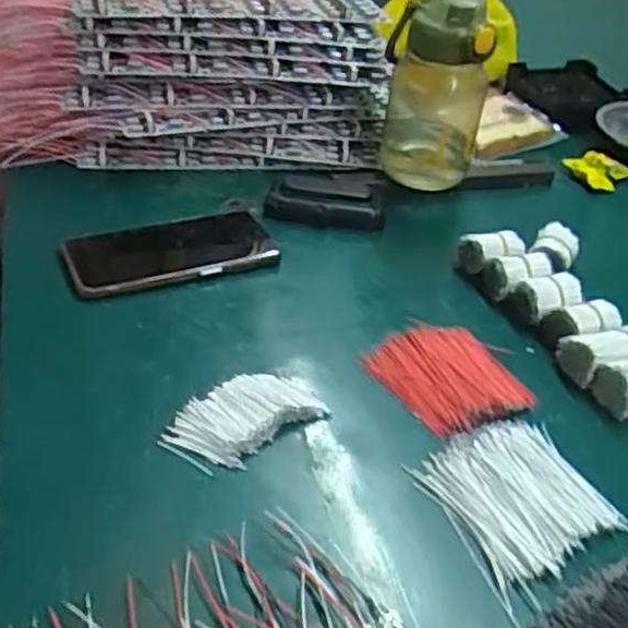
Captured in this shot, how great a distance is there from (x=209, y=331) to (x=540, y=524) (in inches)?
10.21

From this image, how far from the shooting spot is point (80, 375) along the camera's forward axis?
486 mm

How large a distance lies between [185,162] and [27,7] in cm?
18.9

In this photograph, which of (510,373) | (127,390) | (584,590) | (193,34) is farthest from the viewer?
(193,34)

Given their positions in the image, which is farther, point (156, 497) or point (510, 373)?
point (510, 373)

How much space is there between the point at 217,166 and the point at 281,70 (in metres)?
0.111

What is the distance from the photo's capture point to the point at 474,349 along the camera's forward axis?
0.538 m

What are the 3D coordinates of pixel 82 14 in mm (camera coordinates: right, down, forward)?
(-199, -257, 638)

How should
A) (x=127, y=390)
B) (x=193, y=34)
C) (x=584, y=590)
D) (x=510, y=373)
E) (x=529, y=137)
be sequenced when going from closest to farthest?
(x=584, y=590), (x=127, y=390), (x=510, y=373), (x=193, y=34), (x=529, y=137)

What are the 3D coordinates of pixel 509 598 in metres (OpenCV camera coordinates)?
(0.104, 0.151, 0.392)

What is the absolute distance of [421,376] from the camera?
1.662 feet

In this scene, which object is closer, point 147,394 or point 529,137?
point 147,394

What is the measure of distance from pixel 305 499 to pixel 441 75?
0.391 m

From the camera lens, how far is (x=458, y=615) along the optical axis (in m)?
0.384

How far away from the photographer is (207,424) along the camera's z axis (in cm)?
45.5

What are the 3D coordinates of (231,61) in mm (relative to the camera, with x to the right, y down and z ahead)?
(-75, -231, 678)

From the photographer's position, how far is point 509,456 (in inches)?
17.74

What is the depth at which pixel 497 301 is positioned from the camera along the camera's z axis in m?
0.590

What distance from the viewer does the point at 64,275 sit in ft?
1.868

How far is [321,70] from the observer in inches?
27.21

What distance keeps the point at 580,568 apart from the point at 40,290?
16.19 inches

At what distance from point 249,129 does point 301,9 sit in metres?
0.120

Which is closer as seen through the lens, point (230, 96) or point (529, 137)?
point (230, 96)
